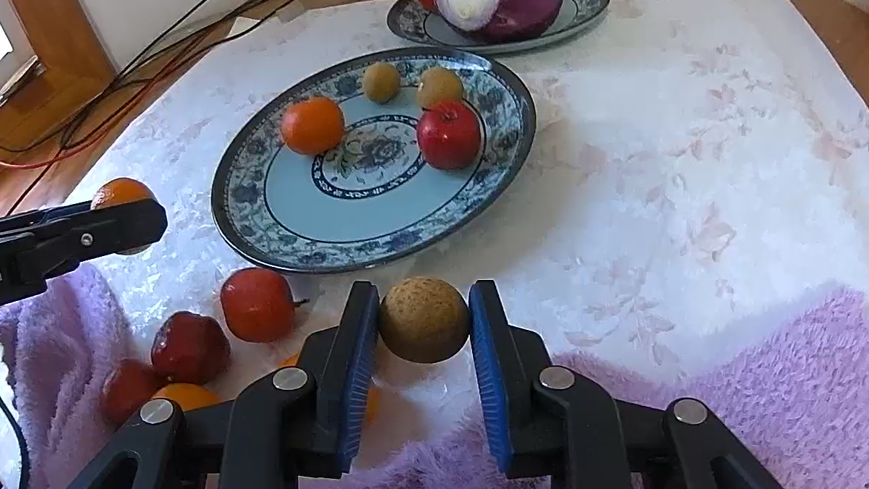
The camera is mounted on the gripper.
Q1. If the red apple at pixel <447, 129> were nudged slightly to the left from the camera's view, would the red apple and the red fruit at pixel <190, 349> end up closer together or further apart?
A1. closer together

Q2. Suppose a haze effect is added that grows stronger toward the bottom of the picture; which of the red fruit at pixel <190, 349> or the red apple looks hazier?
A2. the red fruit

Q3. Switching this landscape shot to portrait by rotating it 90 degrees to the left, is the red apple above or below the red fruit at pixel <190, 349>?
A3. above

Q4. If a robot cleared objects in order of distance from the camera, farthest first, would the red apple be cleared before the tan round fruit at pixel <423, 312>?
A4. yes

